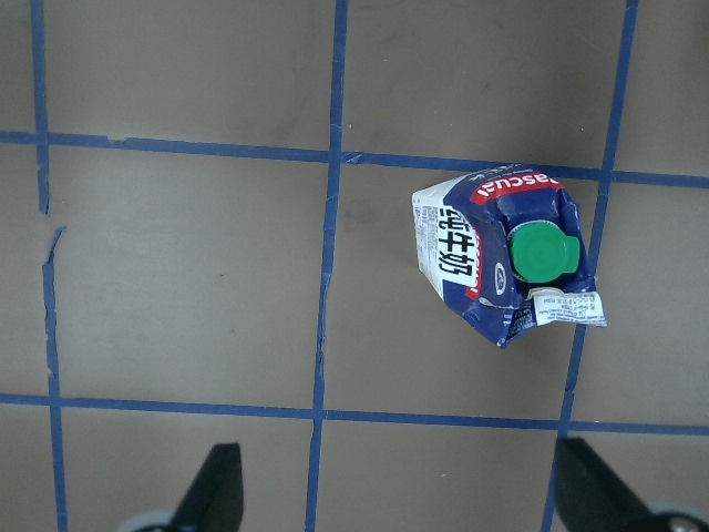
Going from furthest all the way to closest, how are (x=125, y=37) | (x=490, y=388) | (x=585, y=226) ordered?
(x=490, y=388) > (x=585, y=226) > (x=125, y=37)

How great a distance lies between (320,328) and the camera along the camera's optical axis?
0.468 meters

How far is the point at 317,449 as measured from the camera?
0.494 m

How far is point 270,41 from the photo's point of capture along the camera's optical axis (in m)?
0.416

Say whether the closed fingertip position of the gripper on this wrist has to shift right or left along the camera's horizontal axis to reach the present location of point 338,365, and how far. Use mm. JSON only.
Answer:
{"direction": "left", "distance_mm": 29}

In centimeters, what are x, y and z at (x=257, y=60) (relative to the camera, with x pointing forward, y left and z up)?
(41.9, 8.1, 16.7)

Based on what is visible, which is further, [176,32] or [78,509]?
[78,509]

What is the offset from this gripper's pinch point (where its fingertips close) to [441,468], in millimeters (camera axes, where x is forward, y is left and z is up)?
(342, -71, -139)

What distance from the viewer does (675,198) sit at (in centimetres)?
45.2

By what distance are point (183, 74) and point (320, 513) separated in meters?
0.424

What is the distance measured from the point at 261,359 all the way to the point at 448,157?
24.5cm

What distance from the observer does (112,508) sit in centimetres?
50.1

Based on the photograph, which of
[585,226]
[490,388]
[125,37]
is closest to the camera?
[125,37]

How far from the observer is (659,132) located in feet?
1.442

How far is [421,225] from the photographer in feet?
1.334

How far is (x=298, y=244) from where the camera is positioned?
45.1 cm

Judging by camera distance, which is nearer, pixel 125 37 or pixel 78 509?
pixel 125 37

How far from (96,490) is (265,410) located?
0.185 meters

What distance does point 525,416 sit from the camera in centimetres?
49.2

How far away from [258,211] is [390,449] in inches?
10.15

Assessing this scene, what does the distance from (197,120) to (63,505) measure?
0.393 m

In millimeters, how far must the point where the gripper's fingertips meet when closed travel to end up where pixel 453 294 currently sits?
190

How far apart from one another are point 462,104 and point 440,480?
1.157 ft

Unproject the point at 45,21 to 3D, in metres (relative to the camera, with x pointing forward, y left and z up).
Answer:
(0.409, 0.248, 0.195)

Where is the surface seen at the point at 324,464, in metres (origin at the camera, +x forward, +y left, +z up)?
(0.497, 0.032, -0.192)

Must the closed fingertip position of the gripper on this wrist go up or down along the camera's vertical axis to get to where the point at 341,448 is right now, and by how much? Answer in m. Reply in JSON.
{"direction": "down", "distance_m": 0.117}

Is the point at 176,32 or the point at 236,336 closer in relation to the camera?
the point at 176,32
